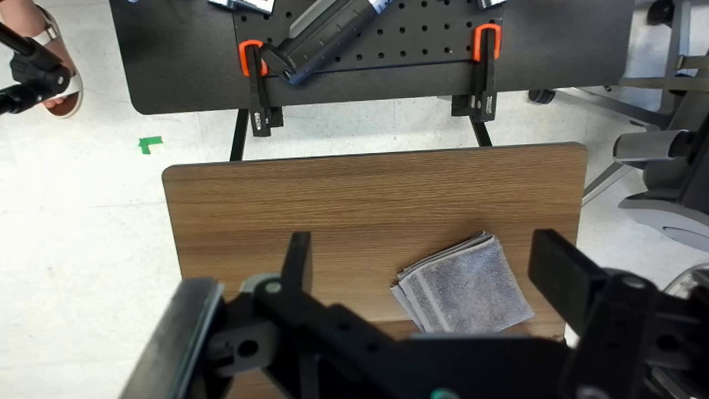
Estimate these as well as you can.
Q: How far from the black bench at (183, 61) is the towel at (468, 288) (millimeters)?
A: roughly 534 mm
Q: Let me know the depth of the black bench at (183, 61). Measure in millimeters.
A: roughly 500 mm
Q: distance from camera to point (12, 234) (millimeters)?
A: roughly 1377 mm
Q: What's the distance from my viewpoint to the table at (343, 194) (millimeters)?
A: roughly 628 mm
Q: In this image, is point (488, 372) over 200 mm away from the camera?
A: no
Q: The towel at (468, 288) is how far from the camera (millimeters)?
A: roughly 667 mm
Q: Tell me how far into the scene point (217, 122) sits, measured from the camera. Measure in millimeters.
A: roughly 1283 mm
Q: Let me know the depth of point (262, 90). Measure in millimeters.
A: roughly 480 mm
